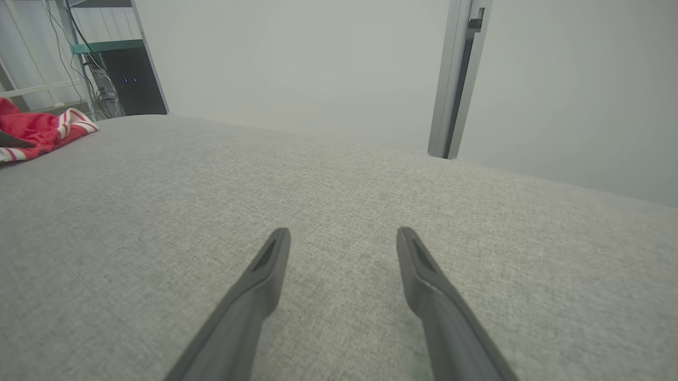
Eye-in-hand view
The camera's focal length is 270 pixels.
**whats closer to the camera the spot at pixel (405, 74) or the spot at pixel (114, 55)
Use a full sentence.**
Of the spot at pixel (405, 74) and the spot at pixel (114, 55), nearest the camera position is the spot at pixel (405, 74).

**Which has the larger depth value, the spot at pixel (401, 17) or the spot at pixel (407, 308)? Use a full sentence.**
When the spot at pixel (401, 17) and the spot at pixel (407, 308) are compared by camera distance, the farther is the spot at pixel (401, 17).

**Order the spot at pixel (297, 62) and the spot at pixel (629, 275) by distance to the camera: which is closest? Use a full sentence.**
Of the spot at pixel (297, 62) and the spot at pixel (629, 275), nearest the camera position is the spot at pixel (629, 275).

**Say how far the spot at pixel (407, 308) is from the spot at pixel (405, 74). Use a full sentence.**
Between the spot at pixel (407, 308) and the spot at pixel (405, 74), the distance is 554 millimetres.

**Judging from the image, how far is the spot at pixel (297, 62) from the spot at pixel (323, 353)? Use a full sentence.**
A straight line from the spot at pixel (297, 62) to the spot at pixel (323, 353) would be 706 millimetres long.

**What distance separates the spot at pixel (323, 353) from the camera? Use a full sentence.**
In this image, the depth of the spot at pixel (323, 353) is roughly 83 millimetres.

